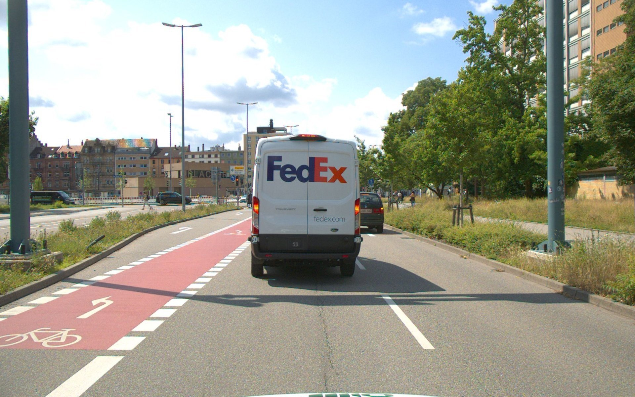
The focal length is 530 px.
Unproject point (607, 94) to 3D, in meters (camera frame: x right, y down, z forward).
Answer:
(13.51, -4.56, 25.30)

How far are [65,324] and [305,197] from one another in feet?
14.0

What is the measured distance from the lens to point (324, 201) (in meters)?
9.23

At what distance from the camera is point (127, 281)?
9.34 m

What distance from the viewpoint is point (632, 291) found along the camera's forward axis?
7.44m

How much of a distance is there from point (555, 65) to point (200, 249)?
32.9 ft

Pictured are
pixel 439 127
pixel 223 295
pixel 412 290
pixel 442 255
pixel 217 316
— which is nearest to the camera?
pixel 217 316

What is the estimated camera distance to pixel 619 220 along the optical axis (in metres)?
19.5

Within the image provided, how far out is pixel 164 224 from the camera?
25406 millimetres

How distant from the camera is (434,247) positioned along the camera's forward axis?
16227 millimetres

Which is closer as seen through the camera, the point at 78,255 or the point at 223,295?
the point at 223,295

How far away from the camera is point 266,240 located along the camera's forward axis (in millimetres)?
9107

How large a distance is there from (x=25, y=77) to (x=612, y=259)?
425 inches

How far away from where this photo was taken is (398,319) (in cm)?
669

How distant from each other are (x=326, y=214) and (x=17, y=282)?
4.95 meters

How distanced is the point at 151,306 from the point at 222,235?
13.3 metres

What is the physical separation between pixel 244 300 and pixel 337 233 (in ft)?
6.97

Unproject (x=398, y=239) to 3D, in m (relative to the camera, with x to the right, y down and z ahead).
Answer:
(2.78, 1.54, 19.67)

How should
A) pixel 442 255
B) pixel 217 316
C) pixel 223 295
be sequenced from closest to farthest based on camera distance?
1. pixel 217 316
2. pixel 223 295
3. pixel 442 255

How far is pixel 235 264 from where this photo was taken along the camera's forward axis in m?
12.0

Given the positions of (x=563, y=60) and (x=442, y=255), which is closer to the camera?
(x=563, y=60)

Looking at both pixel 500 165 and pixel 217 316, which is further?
pixel 500 165

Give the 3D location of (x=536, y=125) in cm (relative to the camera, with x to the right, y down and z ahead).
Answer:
(1424, -444, 3560)
